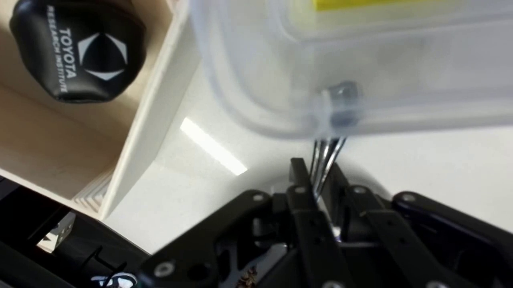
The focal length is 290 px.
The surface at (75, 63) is 2 inches above the work surface.
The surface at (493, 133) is 0 inches above the work surface.
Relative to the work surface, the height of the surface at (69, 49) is 2 inches.
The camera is 7 inches above the work surface.
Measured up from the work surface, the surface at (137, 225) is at 0 inches.
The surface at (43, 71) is 2 inches above the work surface.
